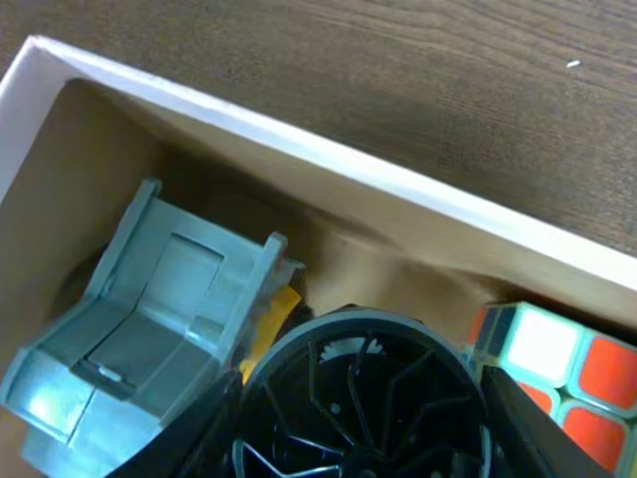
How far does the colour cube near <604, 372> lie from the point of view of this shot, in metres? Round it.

0.11 metres, roughly.

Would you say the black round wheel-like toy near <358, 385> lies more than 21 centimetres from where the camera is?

No

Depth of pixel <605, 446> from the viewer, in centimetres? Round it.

The camera is 10 centimetres from pixel <605, 446>.

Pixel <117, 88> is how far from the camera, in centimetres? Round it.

I'd estimate 10 centimetres.

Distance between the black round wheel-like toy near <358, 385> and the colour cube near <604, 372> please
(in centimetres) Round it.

Best guess: 7 centimetres.

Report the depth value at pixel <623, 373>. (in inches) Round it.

Its depth is about 4 inches.

